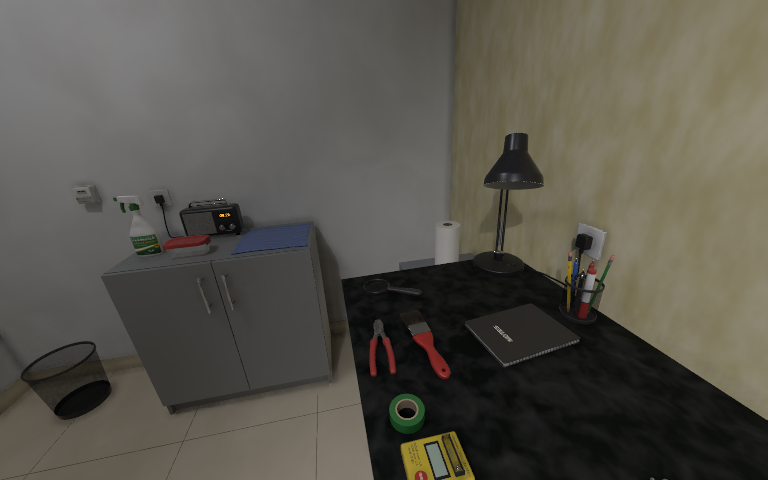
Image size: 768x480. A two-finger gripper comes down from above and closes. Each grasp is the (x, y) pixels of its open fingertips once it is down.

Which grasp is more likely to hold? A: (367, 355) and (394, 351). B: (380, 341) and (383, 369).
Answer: A

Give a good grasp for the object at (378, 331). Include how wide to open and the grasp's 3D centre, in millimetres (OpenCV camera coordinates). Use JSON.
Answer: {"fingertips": [[366, 348], [394, 344]], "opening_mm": 65, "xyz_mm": [-8, 250, 672]}

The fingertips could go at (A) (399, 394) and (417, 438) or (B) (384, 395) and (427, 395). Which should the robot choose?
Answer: A

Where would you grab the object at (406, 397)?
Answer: [[383, 415], [429, 415]]

